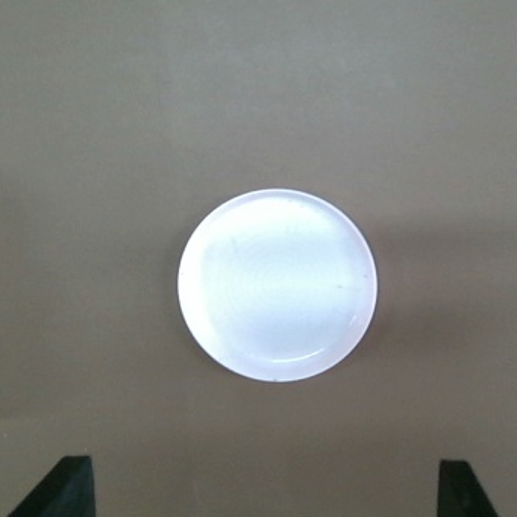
For a two-finger grasp, how wide is the plate at [279, 284]?
~19 cm
